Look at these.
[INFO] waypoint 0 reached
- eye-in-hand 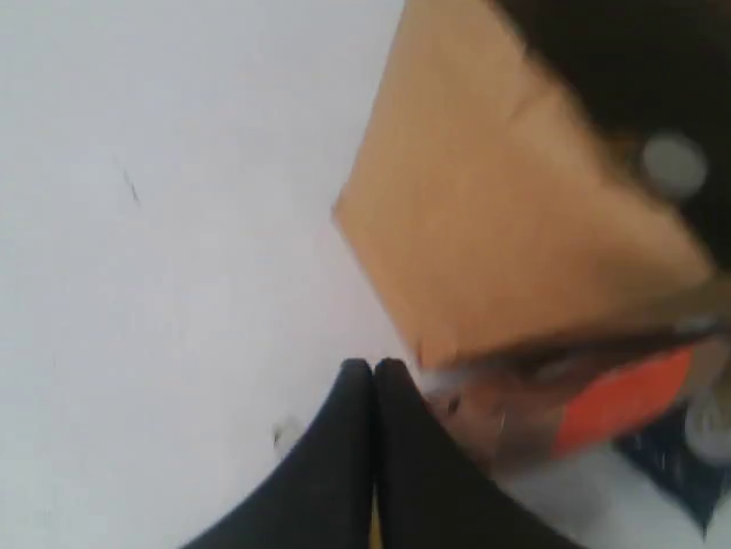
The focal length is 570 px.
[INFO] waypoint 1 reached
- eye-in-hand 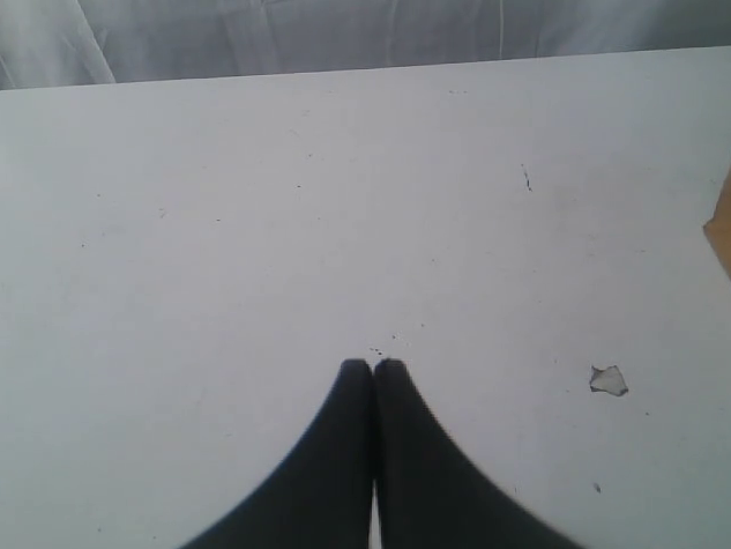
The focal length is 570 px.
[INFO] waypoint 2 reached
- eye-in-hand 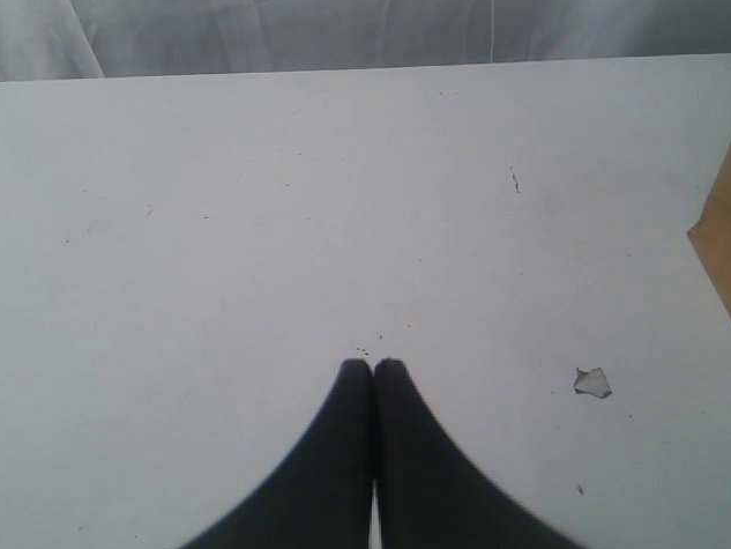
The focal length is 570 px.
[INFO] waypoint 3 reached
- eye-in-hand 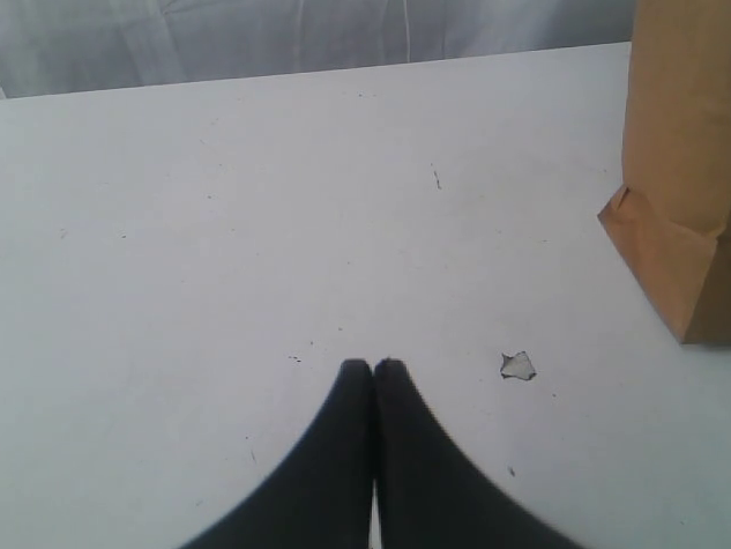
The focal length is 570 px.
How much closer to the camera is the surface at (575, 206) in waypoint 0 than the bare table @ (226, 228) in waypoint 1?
12.7 in
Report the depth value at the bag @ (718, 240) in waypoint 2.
15.6 in
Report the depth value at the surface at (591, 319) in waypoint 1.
14.8 in
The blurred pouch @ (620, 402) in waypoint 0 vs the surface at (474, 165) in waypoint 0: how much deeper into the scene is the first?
2.3 in
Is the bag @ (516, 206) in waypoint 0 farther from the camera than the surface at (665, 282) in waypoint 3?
nope
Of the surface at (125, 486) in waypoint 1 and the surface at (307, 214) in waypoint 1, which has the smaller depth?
the surface at (125, 486) in waypoint 1
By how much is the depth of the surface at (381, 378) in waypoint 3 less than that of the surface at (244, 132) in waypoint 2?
19.0 in
